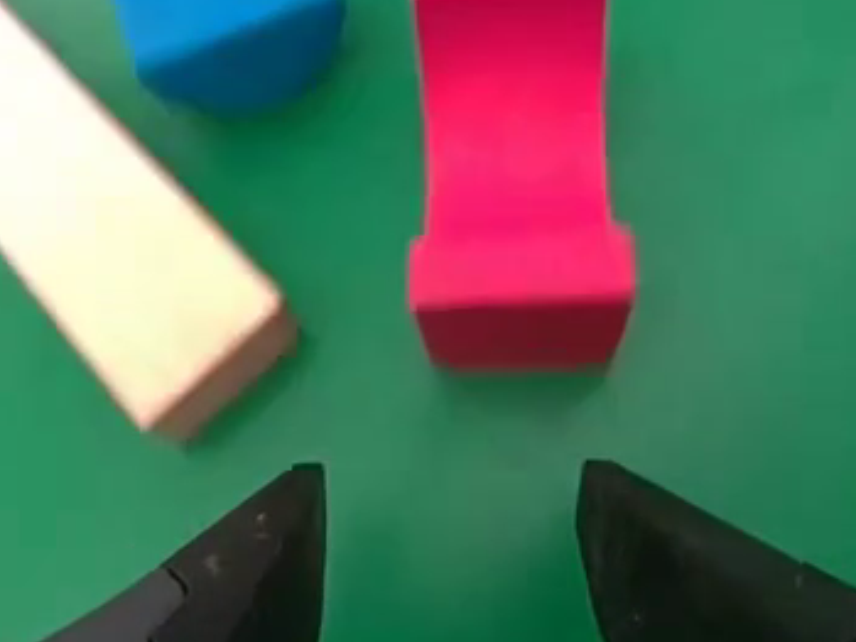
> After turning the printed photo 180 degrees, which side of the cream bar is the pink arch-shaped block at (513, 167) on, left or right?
left
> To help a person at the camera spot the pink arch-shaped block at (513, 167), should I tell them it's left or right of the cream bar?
right
